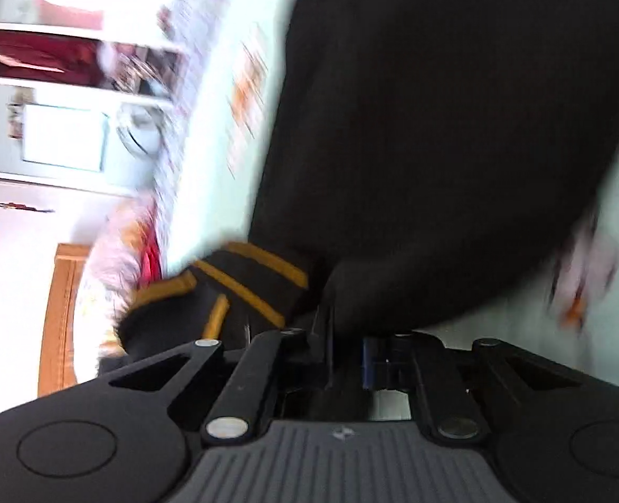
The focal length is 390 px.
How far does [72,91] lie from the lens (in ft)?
6.422

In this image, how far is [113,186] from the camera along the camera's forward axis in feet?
8.051

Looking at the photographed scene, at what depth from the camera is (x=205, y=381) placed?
8.0 cm

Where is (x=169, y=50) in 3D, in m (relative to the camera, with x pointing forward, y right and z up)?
(2.094, -0.897, 1.217)

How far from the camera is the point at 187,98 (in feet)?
3.109

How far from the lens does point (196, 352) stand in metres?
0.087

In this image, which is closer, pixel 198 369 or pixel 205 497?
pixel 205 497

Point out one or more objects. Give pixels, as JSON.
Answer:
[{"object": "yellow-striped cuff", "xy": [236, 286]}]

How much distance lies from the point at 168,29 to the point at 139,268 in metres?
1.473

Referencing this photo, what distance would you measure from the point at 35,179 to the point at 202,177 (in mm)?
2392

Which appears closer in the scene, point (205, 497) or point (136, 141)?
point (205, 497)

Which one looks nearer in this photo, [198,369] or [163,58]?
[198,369]

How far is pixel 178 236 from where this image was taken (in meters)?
0.805

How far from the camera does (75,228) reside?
206.0 cm

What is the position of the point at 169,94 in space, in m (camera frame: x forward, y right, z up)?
(2.262, -0.922, 0.984)

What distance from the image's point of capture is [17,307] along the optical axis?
1.531 metres

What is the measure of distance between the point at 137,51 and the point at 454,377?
2.561 metres

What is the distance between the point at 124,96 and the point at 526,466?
2.577 m
